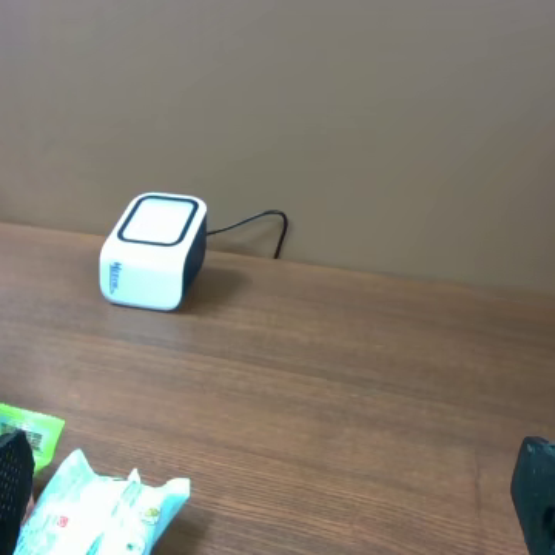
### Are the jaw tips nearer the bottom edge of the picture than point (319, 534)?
No.

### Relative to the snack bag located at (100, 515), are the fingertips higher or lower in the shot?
Higher.

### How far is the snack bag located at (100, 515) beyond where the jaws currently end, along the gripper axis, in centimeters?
Roughly 10.9 cm.

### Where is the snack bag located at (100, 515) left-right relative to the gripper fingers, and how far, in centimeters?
8.9 cm left.

